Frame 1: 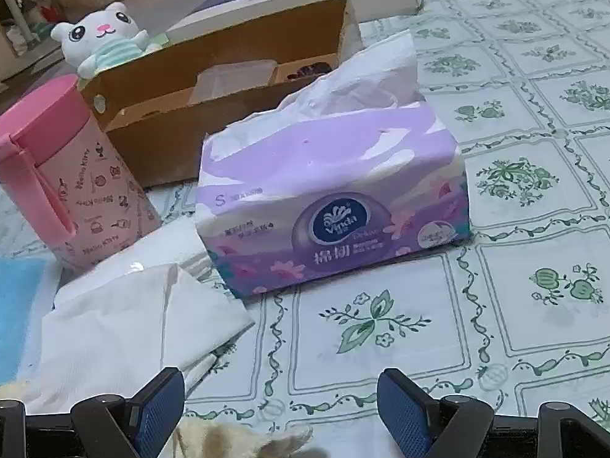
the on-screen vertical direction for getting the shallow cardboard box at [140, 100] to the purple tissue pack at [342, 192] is down
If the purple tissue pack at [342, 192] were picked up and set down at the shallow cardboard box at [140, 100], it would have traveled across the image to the left.
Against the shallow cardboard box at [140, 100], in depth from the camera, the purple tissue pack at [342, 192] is closer.
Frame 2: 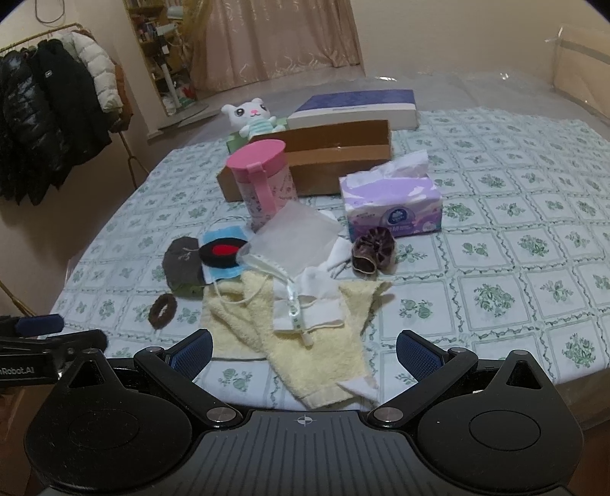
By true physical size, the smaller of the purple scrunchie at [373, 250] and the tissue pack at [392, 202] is the purple scrunchie.
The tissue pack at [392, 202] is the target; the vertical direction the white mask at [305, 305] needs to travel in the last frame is up.
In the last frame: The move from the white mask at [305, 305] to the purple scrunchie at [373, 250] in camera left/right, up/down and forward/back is 8.3 cm to the right, 6.2 cm up and 3.6 cm forward.
